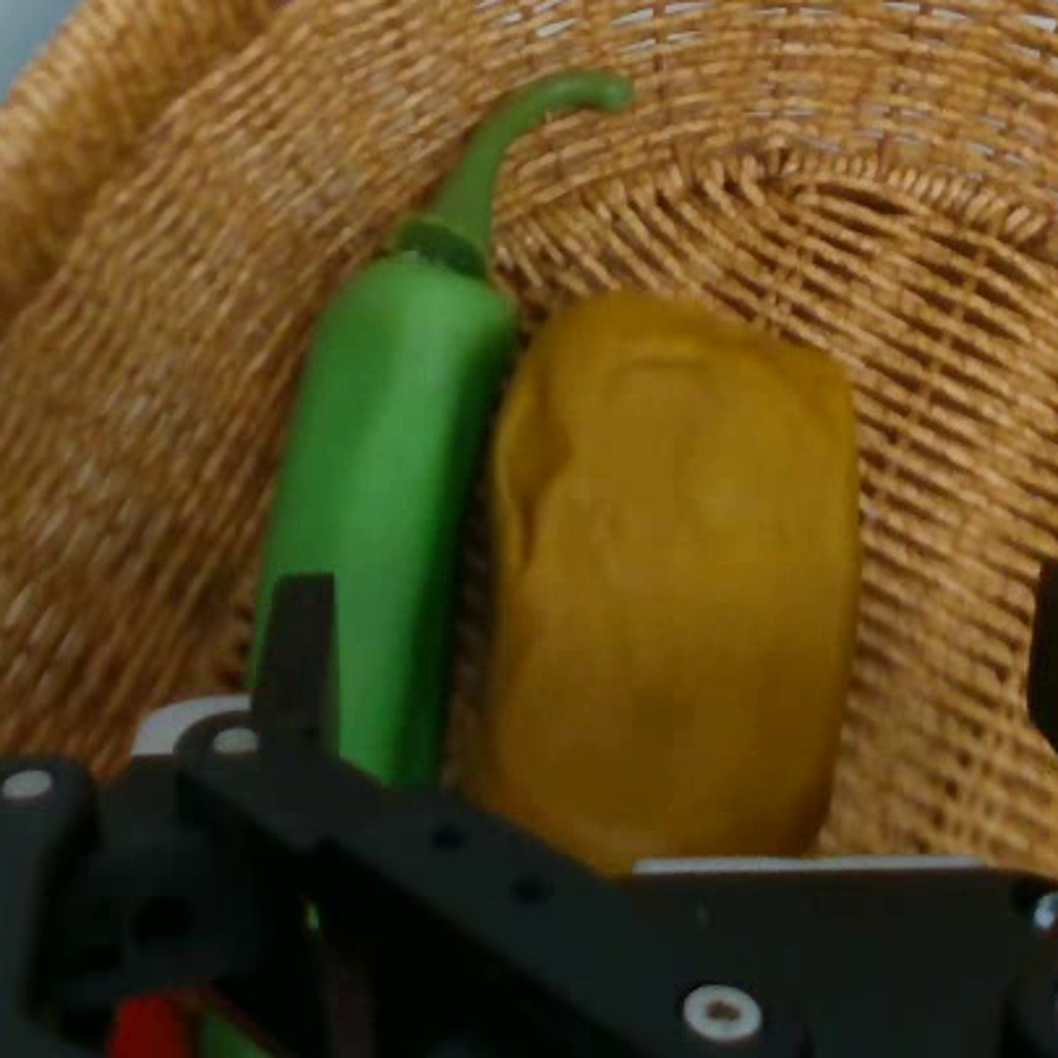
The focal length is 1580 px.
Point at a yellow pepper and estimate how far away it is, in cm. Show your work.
Position in the image: (675, 448)
Edges: (498, 573), (854, 600)
Span in pixels = √((854 − 498)² + (600 − 573)²) = 357 px
Real span ≈ 4.9 cm
Distance = focal length × real span ÷ span in pixels = 1580 × 4.9 ÷ 357 = 21.7 cm
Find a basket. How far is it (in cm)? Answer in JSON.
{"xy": [941, 58], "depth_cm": 26.9}
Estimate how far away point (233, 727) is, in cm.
13.9
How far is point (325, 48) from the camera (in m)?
0.248
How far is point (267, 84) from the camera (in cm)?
24.4
